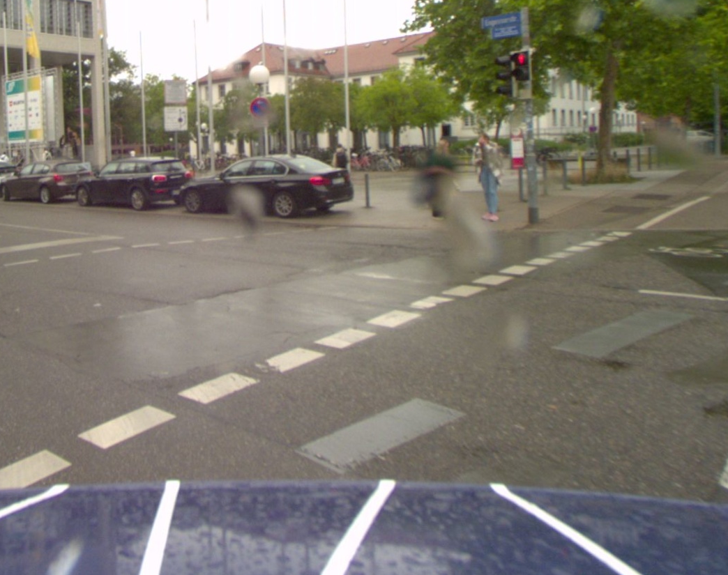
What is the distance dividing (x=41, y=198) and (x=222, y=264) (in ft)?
44.7

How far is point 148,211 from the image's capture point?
16.9 m

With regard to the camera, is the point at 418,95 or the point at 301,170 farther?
the point at 418,95

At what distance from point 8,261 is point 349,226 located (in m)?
6.99

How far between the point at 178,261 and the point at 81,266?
4.77 feet

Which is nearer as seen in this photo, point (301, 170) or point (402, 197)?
point (301, 170)

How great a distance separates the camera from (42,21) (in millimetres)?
45202

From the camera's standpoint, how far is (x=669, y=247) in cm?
1047

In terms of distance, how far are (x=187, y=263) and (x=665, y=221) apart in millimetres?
8953

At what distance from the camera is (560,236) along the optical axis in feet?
38.6

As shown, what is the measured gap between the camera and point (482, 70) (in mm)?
18522

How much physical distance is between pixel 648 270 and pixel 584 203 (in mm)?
7486

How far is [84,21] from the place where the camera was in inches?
1639

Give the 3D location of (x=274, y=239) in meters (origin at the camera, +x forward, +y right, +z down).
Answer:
(11.63, -1.69, -0.84)

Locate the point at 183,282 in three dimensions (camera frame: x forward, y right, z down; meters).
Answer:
(7.74, -2.26, -0.01)

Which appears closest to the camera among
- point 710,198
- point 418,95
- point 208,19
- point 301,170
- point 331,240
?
point 331,240

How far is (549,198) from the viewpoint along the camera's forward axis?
55.3ft

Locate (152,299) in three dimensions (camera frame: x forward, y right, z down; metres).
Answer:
(7.12, -2.45, 0.19)

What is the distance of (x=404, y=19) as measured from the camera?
19.6 meters

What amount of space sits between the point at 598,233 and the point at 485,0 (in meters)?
9.50

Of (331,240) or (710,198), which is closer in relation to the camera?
(331,240)

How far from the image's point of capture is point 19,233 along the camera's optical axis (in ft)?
40.1

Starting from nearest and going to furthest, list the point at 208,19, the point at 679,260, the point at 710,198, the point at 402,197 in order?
the point at 679,260 < the point at 710,198 < the point at 402,197 < the point at 208,19
